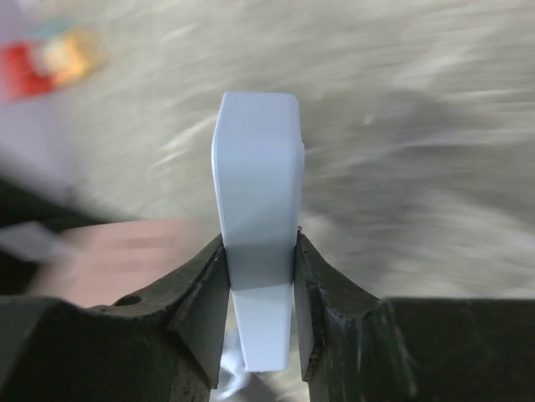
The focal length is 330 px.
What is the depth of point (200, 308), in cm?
8.4
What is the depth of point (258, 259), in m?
0.125
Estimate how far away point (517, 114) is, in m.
0.131
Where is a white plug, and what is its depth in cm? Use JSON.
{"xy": [257, 144], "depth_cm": 9.8}
